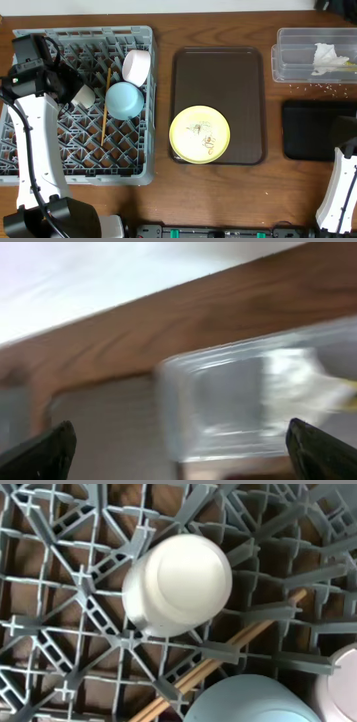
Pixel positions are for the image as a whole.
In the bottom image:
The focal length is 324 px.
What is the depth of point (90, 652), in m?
0.292
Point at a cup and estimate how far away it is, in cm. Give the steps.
Pixel: (177, 582)
Edges: (149, 550), (203, 623)
Span in the image = sqrt((203 - 149)^2 + (623 - 550)^2) = 91 px
Real span ≈ 5.7 cm
Distance from the camera = focal length * real span / span in the image = 324 * 5.7 / 91 = 20.3 cm
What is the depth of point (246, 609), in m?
0.302
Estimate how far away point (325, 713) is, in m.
0.251
